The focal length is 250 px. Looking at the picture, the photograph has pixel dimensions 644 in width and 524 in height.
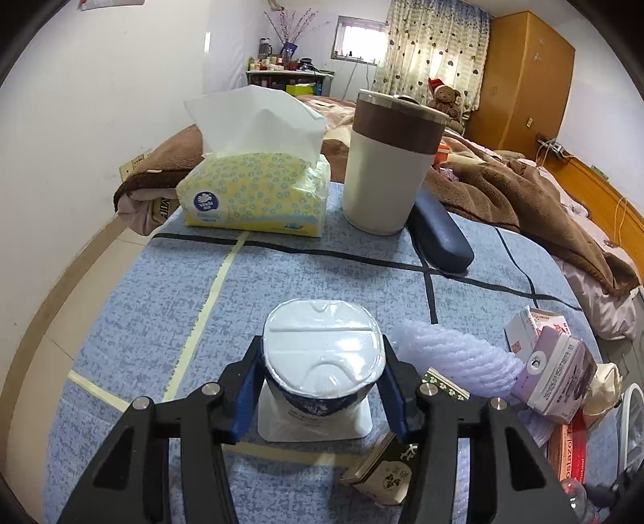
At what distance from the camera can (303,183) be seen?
0.196 m

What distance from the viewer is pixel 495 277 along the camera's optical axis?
223 millimetres

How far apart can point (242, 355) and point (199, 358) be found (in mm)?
28

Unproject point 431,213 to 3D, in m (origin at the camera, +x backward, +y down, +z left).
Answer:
(-0.246, -0.072, -0.124)

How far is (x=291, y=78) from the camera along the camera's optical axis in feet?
5.444

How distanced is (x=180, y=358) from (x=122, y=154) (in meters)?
1.242

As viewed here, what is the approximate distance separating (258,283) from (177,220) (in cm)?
12.7

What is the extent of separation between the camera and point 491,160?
101.0 cm

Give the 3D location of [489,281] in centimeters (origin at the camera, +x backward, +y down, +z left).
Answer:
(-21.6, 0.3, -18.0)

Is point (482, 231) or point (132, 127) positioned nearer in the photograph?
point (482, 231)

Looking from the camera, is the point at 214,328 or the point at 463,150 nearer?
the point at 214,328

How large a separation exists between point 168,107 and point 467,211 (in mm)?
1495

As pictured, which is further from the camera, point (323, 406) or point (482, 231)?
point (482, 231)

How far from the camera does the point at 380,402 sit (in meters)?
0.129

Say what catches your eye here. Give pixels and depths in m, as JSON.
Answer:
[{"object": "tabletop", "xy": [133, 323], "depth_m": 0.138}]

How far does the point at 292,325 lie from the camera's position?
93mm

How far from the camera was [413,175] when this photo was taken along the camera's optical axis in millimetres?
198

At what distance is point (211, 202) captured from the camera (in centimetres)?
19.5
